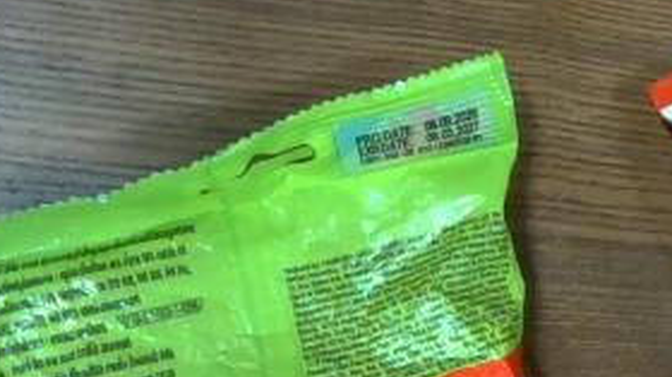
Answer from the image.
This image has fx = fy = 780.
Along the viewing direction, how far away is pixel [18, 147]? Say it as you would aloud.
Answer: two hundred thirty millimetres
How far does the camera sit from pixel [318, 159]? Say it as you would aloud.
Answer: one hundred ninety-nine millimetres
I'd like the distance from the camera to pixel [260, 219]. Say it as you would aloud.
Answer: two hundred two millimetres
